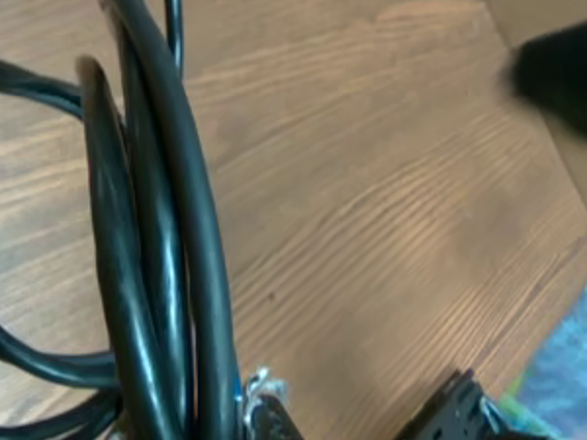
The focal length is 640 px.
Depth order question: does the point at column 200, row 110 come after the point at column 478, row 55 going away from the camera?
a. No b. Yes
a. No
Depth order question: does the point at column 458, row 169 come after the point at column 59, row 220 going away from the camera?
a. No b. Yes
b. Yes
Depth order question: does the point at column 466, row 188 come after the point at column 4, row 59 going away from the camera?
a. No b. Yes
b. Yes
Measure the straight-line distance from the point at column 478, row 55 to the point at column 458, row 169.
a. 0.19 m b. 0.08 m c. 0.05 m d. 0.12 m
a. 0.19 m
